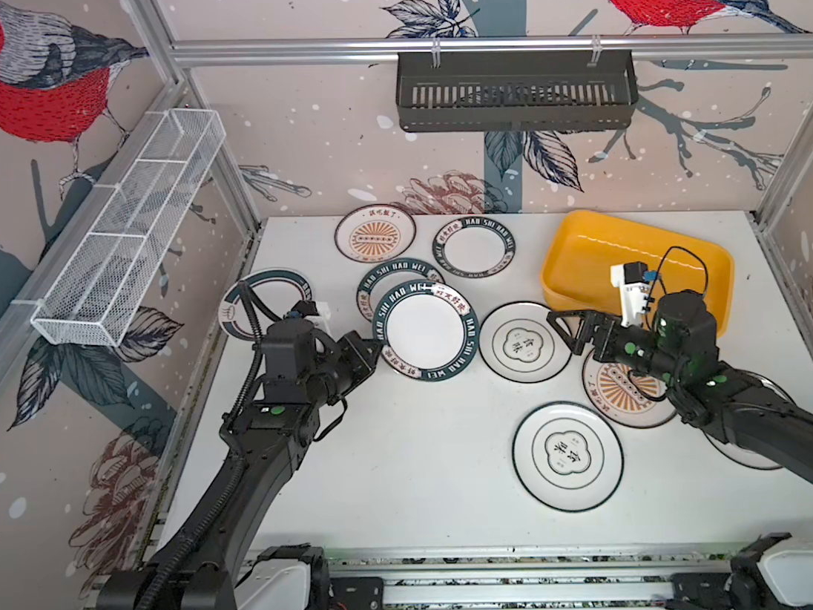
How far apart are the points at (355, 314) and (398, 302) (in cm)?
18.9
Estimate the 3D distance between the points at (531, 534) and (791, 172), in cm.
90.7
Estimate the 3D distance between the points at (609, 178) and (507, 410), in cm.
56.8
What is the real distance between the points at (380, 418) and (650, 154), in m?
0.768
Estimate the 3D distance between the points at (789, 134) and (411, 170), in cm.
78.8
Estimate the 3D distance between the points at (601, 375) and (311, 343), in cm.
53.2
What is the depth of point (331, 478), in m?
0.864
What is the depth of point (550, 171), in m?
1.189
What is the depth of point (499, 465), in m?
0.878
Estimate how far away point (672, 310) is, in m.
0.658
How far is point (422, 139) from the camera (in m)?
1.121
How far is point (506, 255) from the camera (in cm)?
114.4
